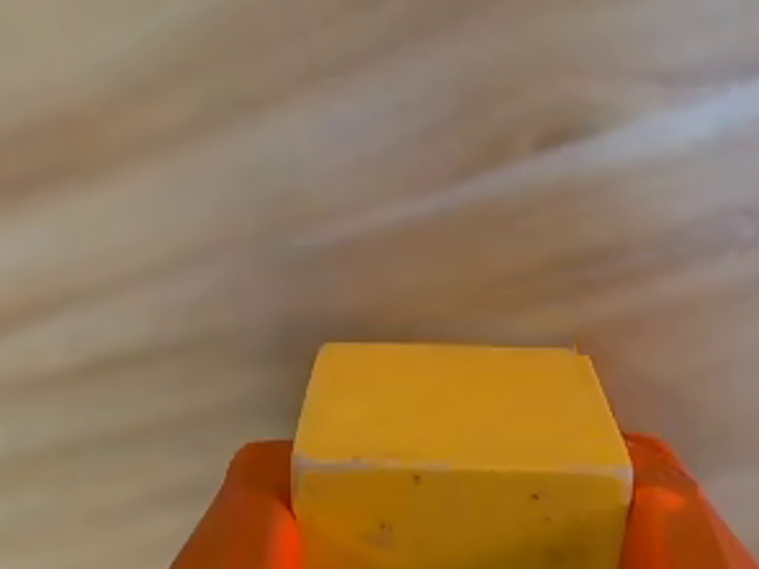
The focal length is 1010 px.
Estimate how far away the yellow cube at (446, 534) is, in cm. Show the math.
Physical size ≈ 3.8 cm
Edge pixels: (302, 531), (621, 538)
Size in pixels = √((621 - 302)² + (538 - 531)²) = 319 px
Depth = focal length · physical size / size in pixels = 1010 · 3.8 / 319 = 12.0 cm
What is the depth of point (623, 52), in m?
0.131
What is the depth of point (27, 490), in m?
0.170
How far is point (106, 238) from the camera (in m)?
0.149
